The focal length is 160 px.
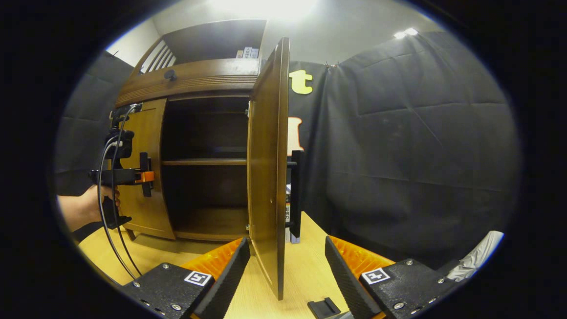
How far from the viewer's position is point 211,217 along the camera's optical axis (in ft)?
1.85

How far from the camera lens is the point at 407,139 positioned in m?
0.52

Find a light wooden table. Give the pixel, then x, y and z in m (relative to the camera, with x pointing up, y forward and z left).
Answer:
[305,278], at (-0.399, 0.335, -0.063)

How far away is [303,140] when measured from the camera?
110.7 cm

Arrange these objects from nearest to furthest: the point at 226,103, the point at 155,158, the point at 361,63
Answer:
the point at 155,158, the point at 226,103, the point at 361,63

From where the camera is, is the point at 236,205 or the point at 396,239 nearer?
the point at 396,239

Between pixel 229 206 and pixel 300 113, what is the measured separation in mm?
846

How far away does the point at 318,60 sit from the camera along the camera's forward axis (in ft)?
3.76

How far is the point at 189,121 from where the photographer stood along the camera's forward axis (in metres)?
0.61

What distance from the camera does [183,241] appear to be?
45.4 centimetres

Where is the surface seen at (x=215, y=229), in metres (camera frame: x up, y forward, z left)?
(-0.278, 0.471, 0.247)

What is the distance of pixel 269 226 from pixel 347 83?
3.470ft

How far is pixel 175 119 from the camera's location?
59.2 centimetres

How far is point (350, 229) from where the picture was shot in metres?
0.72

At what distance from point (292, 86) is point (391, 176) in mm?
971

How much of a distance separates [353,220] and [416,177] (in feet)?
1.36

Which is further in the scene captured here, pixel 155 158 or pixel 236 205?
pixel 236 205

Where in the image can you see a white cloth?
(476,258)

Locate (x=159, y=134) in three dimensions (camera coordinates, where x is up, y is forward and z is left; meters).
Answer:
(0.088, 0.342, 0.357)
